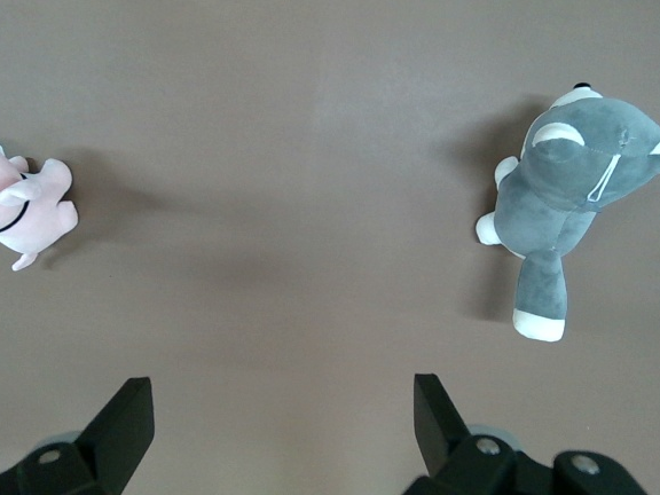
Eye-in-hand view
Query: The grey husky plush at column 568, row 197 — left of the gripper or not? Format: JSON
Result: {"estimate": false}
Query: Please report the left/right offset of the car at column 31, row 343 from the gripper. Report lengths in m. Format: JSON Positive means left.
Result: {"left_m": null}
